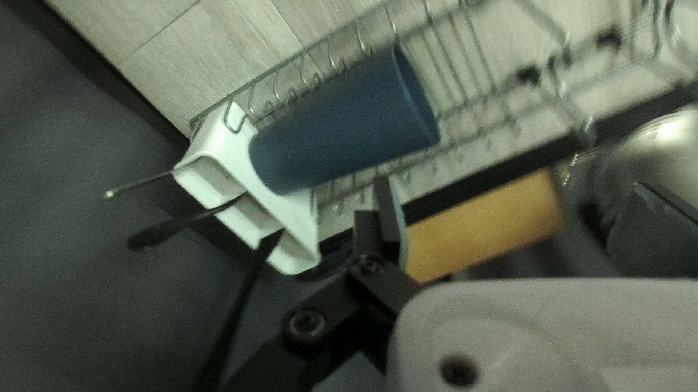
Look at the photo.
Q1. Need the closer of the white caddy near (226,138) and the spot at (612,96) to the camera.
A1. The white caddy near (226,138)

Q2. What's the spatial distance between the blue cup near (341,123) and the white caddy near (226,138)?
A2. 10.0 cm

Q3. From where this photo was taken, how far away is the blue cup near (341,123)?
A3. 29.6 cm

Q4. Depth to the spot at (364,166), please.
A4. 31.7 cm

